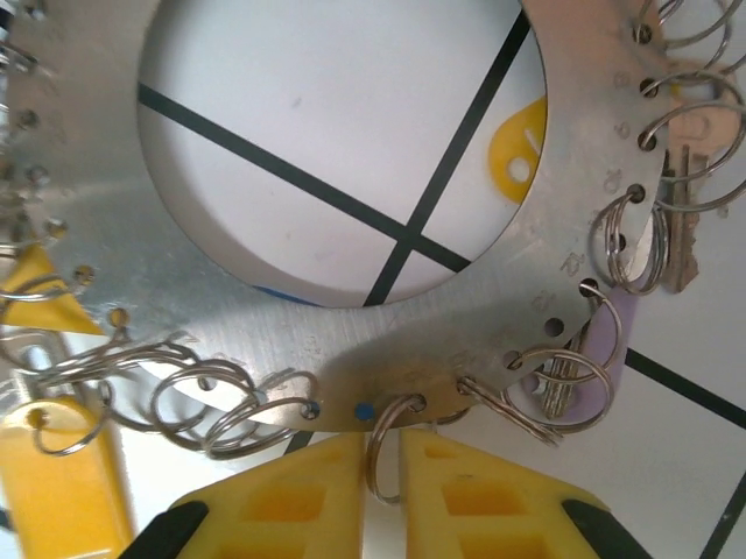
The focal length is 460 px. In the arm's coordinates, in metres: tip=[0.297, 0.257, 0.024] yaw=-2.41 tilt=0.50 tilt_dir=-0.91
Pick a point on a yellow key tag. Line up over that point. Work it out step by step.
Yellow key tag: pixel (516, 142)
Spot straight below the gripper: (381, 444)
Gap right in the image: about 0.033 m
Gap up in the image: about 0.067 m
Image right, in the arm's axes = (cos(yaw), sin(yaw)) = (cos(-2.41), sin(-2.41)) = (-0.744, -0.668)
Image up, in the arm's axes = (-sin(yaw), cos(yaw)) = (0.668, -0.744)
Move = gap right * image right + gap up * image up = 0.033 * (-0.744, -0.668) + 0.067 * (0.668, -0.744) = (0.020, -0.072) m
Target = tip + move = (0.297, 0.257) + (0.020, -0.072) = (0.317, 0.185) m
Length of the move = sqrt(0.020^2 + (-0.072)^2) = 0.075 m
Lined up before moving (within 0.02 m)? 0.075 >= 0.02, so no
